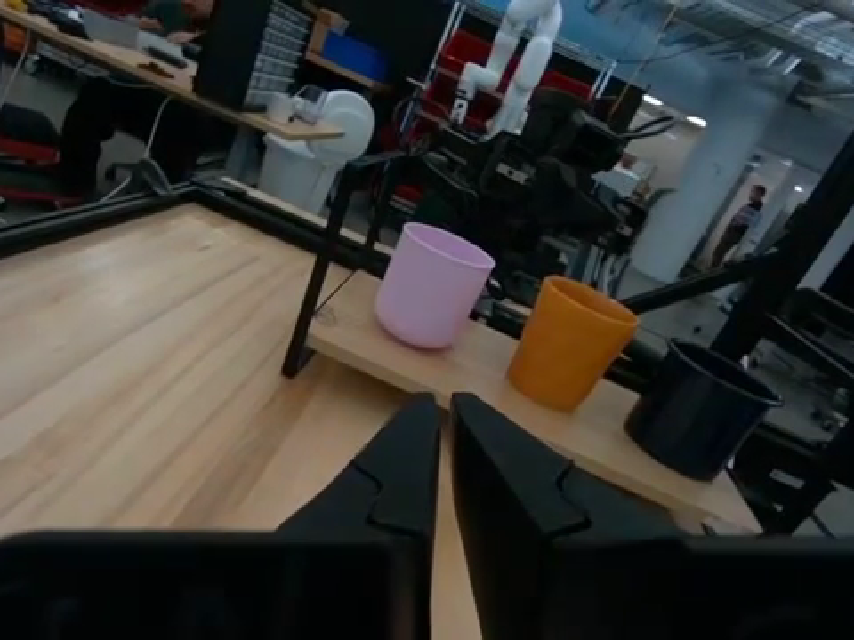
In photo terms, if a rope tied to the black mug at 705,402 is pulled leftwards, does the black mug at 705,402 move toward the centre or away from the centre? Toward the centre.
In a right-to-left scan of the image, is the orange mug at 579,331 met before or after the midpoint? Before.
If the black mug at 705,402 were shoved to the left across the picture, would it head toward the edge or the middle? The middle.
